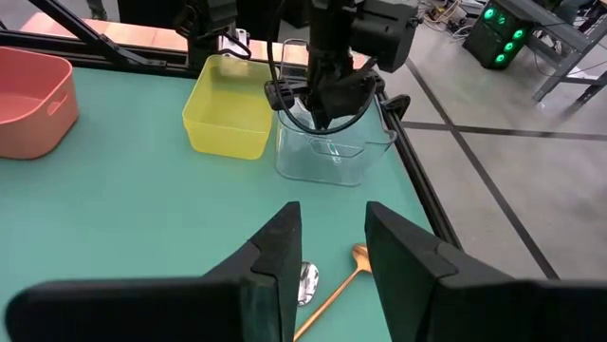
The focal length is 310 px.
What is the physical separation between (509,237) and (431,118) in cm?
99.1

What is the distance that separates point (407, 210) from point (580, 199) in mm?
2206

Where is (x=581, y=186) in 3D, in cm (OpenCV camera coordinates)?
(188.6, 11.6, 206.1)

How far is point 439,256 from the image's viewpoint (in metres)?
0.07

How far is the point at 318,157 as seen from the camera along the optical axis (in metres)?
0.44

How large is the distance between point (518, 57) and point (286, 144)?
3983mm

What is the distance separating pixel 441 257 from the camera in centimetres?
6.7

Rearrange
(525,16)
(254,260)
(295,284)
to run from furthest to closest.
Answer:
(525,16)
(295,284)
(254,260)

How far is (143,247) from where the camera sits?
363 mm

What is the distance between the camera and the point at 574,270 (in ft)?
5.14

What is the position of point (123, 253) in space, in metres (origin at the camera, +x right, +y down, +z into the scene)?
(-0.209, 0.097, 0.354)

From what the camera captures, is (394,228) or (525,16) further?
(525,16)

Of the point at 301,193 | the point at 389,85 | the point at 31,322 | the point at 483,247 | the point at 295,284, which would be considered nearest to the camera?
the point at 31,322

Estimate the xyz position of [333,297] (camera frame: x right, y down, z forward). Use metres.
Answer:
(0.035, 0.150, 0.359)

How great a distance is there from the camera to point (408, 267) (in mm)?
71

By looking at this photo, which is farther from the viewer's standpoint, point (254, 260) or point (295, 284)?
point (295, 284)

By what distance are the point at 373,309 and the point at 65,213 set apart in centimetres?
39.1

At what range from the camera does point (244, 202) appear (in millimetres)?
433

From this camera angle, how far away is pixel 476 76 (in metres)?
2.90

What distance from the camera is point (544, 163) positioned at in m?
2.16

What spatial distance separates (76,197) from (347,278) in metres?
0.36

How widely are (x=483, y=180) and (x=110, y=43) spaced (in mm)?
2014

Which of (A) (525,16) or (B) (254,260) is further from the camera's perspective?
(A) (525,16)
